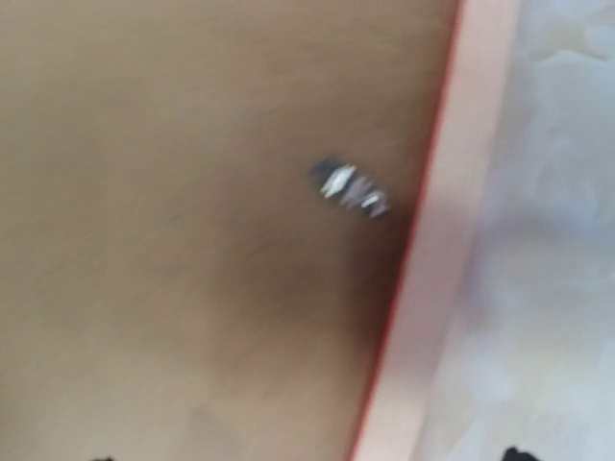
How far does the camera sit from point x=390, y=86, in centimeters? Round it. 13
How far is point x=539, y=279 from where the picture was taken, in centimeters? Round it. 14
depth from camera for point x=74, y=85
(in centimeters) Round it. 13
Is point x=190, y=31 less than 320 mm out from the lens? yes
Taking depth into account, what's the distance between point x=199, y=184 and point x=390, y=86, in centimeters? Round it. 6
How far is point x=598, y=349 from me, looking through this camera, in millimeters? 146
